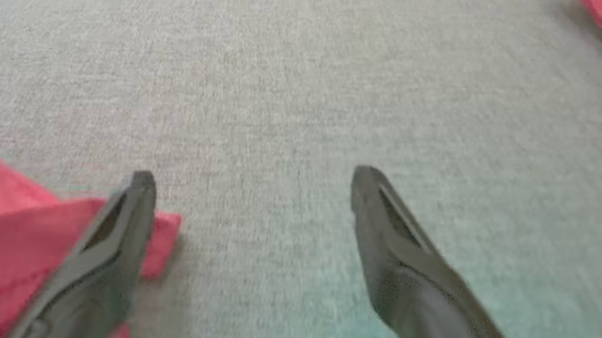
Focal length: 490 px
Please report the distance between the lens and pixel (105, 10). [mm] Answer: 239
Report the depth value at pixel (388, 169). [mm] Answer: 158
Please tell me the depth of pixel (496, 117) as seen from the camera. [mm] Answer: 178
